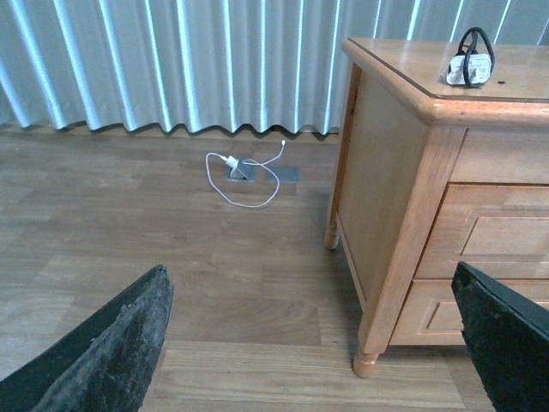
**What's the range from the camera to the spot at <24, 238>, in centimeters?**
Around 101.0 cm

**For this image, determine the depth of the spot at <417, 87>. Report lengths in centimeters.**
Around 36.0 cm

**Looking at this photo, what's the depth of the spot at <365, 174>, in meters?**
Around 0.610 m

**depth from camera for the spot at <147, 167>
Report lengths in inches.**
Around 56.2 in

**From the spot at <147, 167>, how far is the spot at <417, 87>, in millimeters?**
Around 1265 mm

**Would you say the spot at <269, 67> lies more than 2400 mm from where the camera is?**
No

